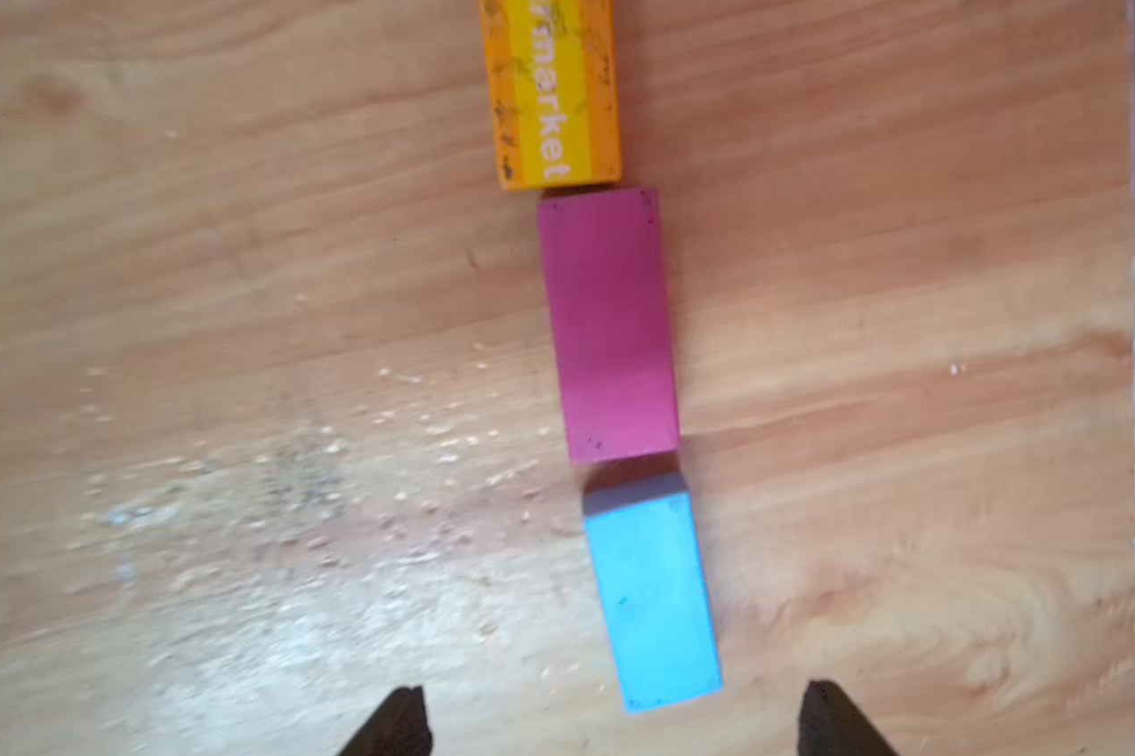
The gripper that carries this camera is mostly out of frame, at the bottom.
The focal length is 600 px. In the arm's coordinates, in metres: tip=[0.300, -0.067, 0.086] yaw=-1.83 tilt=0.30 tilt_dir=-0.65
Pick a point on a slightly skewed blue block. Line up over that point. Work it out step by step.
Slightly skewed blue block: at (654, 600)
Going straight down, the gripper lands at: (594, 540)
Offset right in the image ≈ 0.016 m
Offset up in the image ≈ -0.017 m
Image right, in the arm's axes = (cos(yaw), sin(yaw)) = (cos(-1.83), sin(-1.83)) = (-0.256, -0.967)
Image up, in the arm's axes = (-sin(yaw), cos(yaw)) = (0.967, -0.256)
Move = offset right × image right + offset up × image up = 0.016 × (-0.256, -0.967) + (-0.017) × (0.967, -0.256) = (-0.021, -0.011) m
New position = tip + move = (0.300, -0.067) + (-0.021, -0.011) = (0.279, -0.078) m
Distance to move = √((-0.021)² + (-0.011)²) = 0.024 m
Lined up to begin with (within 0.02 m)? 0.024 ≥ 0.02, so no
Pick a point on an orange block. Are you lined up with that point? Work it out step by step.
Orange block: at (547, 33)
Going straight down, the gripper lands at: (594, 540)
Offset right in the image ≈ -0.011 m
Offset up in the image ≈ 0.112 m
Image right, in the arm's axes = (cos(yaw), sin(yaw)) = (cos(-1.83), sin(-1.83)) = (-0.256, -0.967)
Image up, in the arm's axes = (-sin(yaw), cos(yaw)) = (0.967, -0.256)
Move = offset right × image right + offset up × image up = -0.011 × (-0.256, -0.967) + 0.112 × (0.967, -0.256) = (0.111, -0.018) m
New position = tip + move = (0.300, -0.067) + (0.111, -0.018) = (0.411, -0.085) m
Distance to move = √(0.111² + (-0.018)²) = 0.112 m
Lined up (within 0.02 m)? 0.112 ≥ 0.02, so no
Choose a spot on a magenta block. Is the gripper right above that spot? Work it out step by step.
Magenta block: at (609, 325)
Going straight down, the gripper lands at: (594, 540)
Offset right in the image ≈ 0.004 m
Offset up in the image ≈ 0.053 m
Image right, in the arm's axes = (cos(yaw), sin(yaw)) = (cos(-1.83), sin(-1.83)) = (-0.256, -0.967)
Image up, in the arm's axes = (-sin(yaw), cos(yaw)) = (0.967, -0.256)
Move = offset right × image right + offset up × image up = 0.004 × (-0.256, -0.967) + 0.053 × (0.967, -0.256) = (0.050, -0.017) m
New position = tip + move = (0.300, -0.067) + (0.050, -0.017) = (0.350, -0.084) m
Distance to move = √(0.050² + (-0.017)²) = 0.053 m
Lined up (within 0.02 m)? 0.053 ≥ 0.02, so no
